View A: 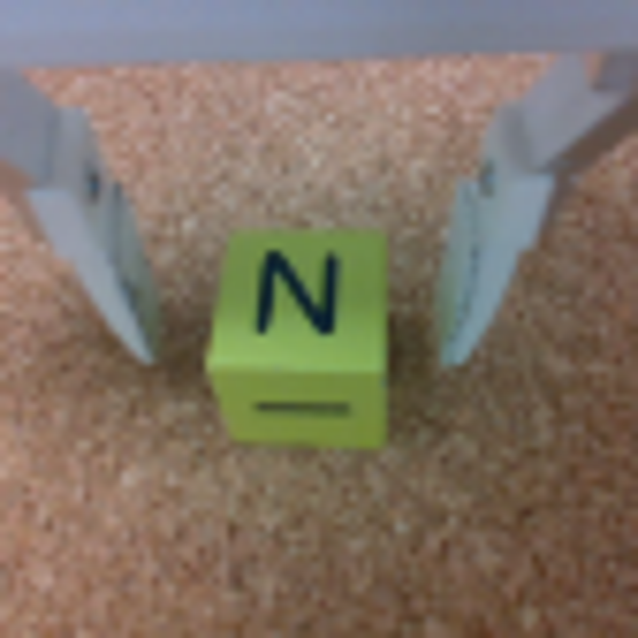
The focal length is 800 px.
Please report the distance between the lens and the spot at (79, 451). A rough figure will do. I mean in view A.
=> 181 millimetres
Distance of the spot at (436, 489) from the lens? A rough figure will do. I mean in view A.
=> 171 millimetres
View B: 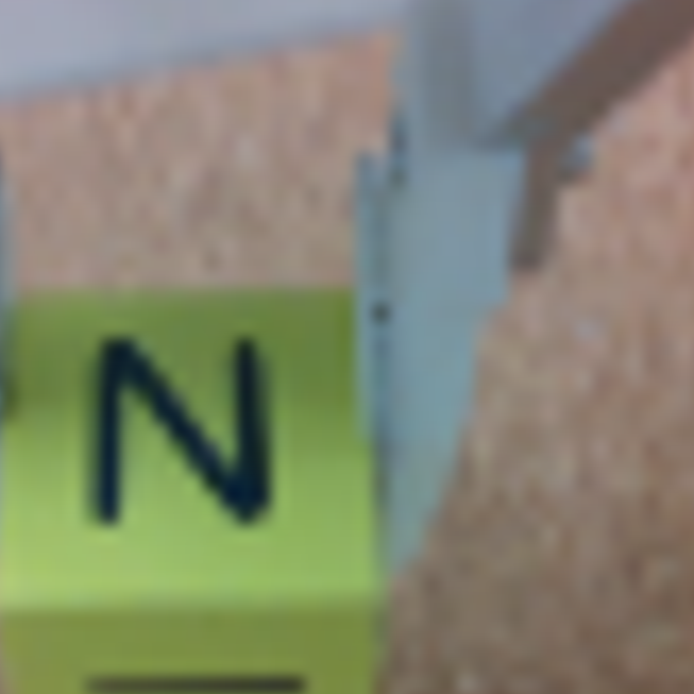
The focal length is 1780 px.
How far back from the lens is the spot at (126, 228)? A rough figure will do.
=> 330 millimetres
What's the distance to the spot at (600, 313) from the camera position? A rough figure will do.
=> 320 millimetres
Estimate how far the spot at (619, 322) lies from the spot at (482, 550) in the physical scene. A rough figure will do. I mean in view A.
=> 66 millimetres
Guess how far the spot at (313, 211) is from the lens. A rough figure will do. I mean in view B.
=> 333 millimetres
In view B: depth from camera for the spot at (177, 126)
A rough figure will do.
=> 344 millimetres
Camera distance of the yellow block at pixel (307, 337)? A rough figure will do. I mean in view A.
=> 168 millimetres
